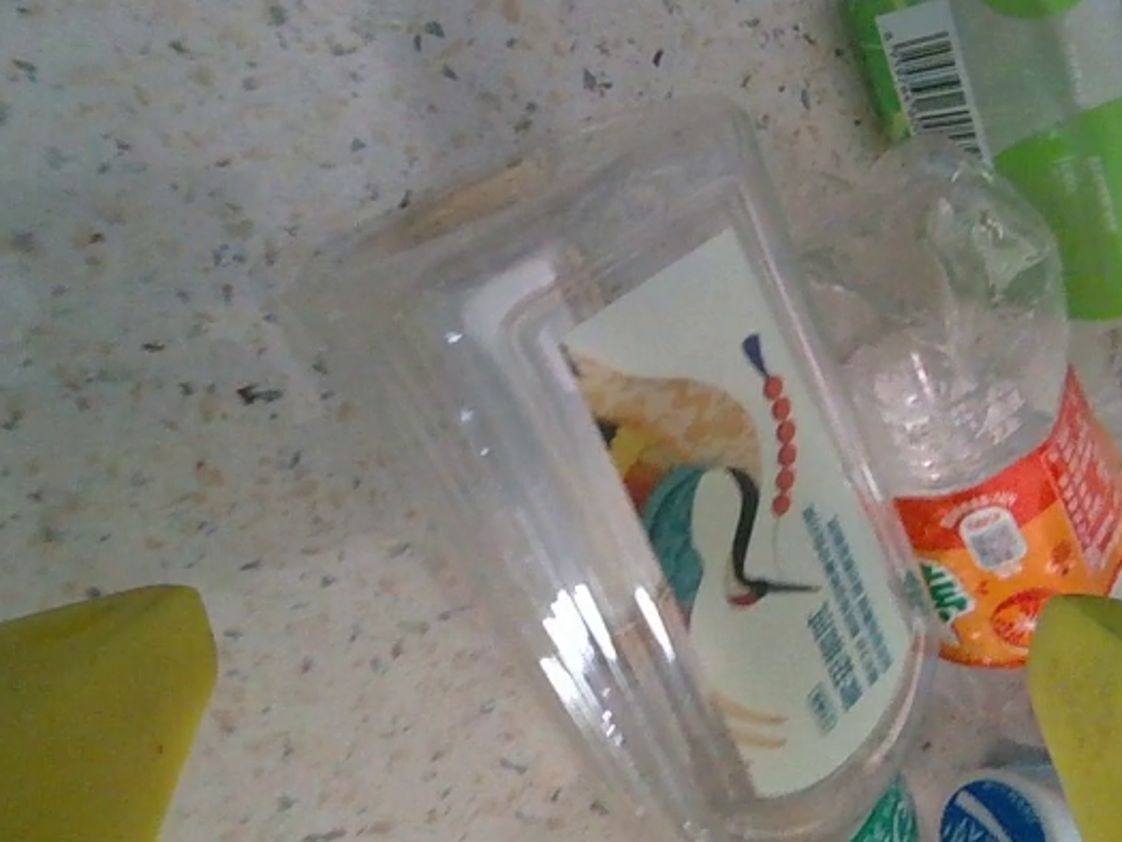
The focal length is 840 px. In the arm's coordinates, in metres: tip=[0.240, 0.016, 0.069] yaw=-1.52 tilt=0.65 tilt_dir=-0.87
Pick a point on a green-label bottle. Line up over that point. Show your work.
Green-label bottle: pixel (1088, 95)
Going straight down, the gripper lands at: (603, 622)
Error right in the picture ≈ 0.099 m
Error up in the picture ≈ 0.069 m
Picture right, in the arm's axes = (cos(yaw), sin(yaw)) = (cos(-1.52), sin(-1.52)) = (0.051, -0.999)
Picture up, in the arm's axes = (-sin(yaw), cos(yaw)) = (0.999, 0.051)
Move = error right × picture right + error up × picture up = 0.099 × (0.051, -0.999) + 0.069 × (0.999, 0.051) = (0.074, -0.095) m
New position = tip + move = (0.240, 0.016) + (0.074, -0.095) = (0.314, -0.079) m
Distance to move = √(0.074² + (-0.095)²) = 0.120 m
Lined up before the move (within 0.02 m)? 0.120 ≥ 0.02, so no
